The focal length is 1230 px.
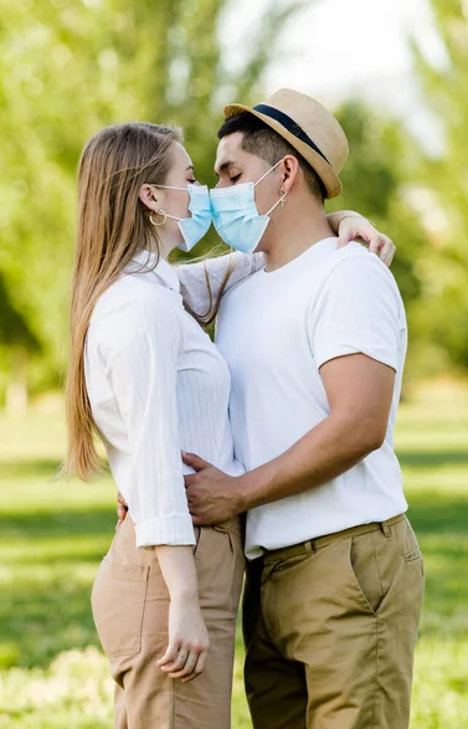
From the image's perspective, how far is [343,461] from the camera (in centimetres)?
335

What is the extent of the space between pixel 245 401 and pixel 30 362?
38857mm

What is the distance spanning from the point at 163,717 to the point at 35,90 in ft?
45.7

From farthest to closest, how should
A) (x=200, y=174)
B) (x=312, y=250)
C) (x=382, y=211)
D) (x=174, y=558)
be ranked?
(x=382, y=211) > (x=200, y=174) > (x=312, y=250) > (x=174, y=558)

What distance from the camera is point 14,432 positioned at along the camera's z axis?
28956 mm

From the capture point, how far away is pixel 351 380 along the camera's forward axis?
332 centimetres

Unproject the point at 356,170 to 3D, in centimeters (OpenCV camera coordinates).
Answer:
(359, -565, 3577)

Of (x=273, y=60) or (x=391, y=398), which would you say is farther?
(x=273, y=60)

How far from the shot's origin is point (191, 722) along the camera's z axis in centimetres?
319

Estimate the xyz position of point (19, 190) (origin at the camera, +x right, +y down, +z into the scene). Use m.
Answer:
(-3.00, -2.42, 17.09)

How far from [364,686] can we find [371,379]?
0.86 meters

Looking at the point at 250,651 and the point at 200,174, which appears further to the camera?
the point at 200,174

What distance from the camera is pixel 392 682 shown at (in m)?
3.48

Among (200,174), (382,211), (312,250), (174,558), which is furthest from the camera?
(382,211)

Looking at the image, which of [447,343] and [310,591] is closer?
[310,591]

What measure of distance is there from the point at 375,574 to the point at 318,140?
1.30 m

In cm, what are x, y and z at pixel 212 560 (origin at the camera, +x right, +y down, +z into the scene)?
(-6, 53, 332)

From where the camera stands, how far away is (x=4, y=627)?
783 cm

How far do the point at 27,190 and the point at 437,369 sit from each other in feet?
93.0

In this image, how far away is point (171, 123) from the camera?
374 centimetres

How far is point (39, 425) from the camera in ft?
106

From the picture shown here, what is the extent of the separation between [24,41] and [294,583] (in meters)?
13.7

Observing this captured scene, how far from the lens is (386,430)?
3.44 metres
